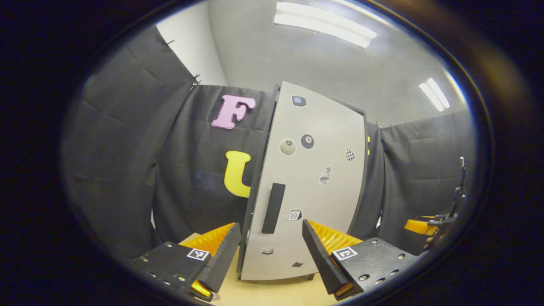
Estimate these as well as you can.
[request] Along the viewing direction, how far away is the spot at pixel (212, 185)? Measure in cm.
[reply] About 85.1 centimeters.
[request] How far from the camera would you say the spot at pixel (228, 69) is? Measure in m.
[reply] About 2.198 meters.
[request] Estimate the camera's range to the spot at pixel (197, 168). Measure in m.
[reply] About 0.865 meters.
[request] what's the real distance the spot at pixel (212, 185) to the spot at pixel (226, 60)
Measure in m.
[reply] About 2.626 meters.
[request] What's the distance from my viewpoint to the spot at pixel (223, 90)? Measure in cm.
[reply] About 111.7 centimeters.
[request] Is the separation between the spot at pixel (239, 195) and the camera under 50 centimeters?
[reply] No.
